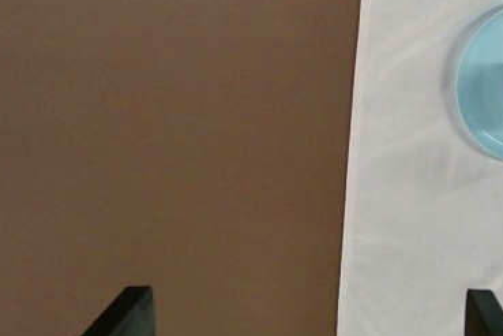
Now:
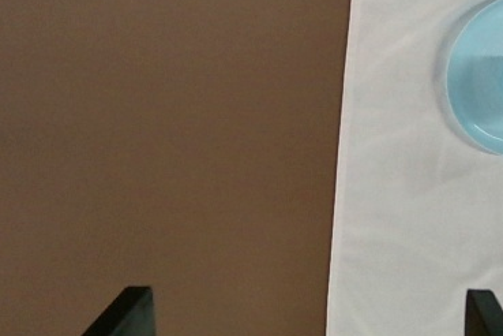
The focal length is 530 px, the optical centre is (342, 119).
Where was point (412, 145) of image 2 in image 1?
[422, 153]
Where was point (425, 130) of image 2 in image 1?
[435, 137]
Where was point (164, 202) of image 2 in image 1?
[173, 212]
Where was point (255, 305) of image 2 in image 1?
[265, 314]
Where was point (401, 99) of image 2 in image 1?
[411, 106]
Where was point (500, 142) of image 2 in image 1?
out of view
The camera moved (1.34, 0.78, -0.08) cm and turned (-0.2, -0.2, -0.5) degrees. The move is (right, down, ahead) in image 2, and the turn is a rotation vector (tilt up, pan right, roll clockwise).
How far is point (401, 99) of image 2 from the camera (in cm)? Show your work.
Same point in image 1: (411, 106)
Lens distortion: small
Corrected for the turn = (411, 106) rotated by (0.2, 0.2, 0.5) degrees = (413, 105)
Parallax in x = 413 − 401 = 12 px
Pixels from centre = 413 − 342 = 71 px
Depth = (focal length × move right − pixels from centre × move ahead) ÷ parallax = (530 × 1.34 − 71 × (-0.08)) ÷ 12 = (710.2 − (-5.68)) ÷ 12 = 715.88 ÷ 12 = 59.7 cm
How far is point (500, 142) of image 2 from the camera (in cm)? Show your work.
Same point in image 1: out of view, so can't triangulate
Estimated depth ≈ 60.9 cm
